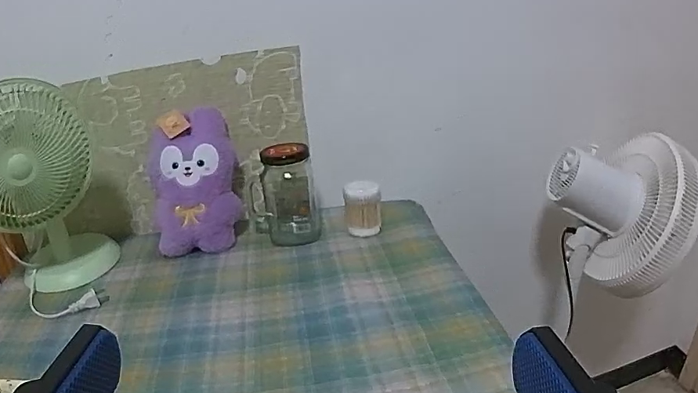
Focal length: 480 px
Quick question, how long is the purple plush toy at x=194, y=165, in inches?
7.1 inches end to end.
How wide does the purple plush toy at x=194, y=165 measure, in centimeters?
Close to 12.2 centimeters.
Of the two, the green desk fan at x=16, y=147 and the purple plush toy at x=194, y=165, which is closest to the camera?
That's the green desk fan.
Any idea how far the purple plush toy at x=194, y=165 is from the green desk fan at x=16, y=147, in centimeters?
Somewhere around 26.3 centimeters.
